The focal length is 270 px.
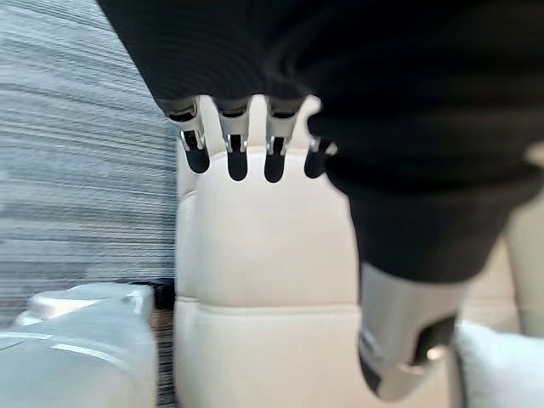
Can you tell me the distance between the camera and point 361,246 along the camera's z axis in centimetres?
6.6

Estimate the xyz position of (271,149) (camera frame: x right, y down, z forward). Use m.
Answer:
(-0.003, -0.043, 0.161)

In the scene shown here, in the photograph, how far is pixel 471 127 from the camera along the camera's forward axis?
0.151ft

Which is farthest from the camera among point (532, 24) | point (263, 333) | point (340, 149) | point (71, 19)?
point (71, 19)

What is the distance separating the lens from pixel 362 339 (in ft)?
0.263

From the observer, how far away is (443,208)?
0.052 meters

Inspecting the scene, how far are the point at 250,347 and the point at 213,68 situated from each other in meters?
0.389

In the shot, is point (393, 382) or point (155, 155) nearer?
point (393, 382)

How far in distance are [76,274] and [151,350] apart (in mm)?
367

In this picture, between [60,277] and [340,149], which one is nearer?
[340,149]

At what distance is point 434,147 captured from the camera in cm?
4.9

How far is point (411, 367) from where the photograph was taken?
0.078 meters

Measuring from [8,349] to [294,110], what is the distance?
21.4cm

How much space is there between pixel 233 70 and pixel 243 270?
0.357 m

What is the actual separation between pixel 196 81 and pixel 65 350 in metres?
0.193

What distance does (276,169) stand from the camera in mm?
181

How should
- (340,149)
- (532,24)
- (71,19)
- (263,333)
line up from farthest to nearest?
(71,19), (263,333), (340,149), (532,24)

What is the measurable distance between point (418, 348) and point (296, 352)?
35.7 cm

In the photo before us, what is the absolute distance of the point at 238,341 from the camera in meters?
0.390

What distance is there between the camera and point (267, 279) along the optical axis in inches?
16.00

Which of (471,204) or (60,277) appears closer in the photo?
(471,204)

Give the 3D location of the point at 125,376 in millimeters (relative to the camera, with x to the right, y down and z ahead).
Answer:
(-107, 110, 188)

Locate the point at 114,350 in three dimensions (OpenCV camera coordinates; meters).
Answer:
(-0.121, 0.098, 0.199)
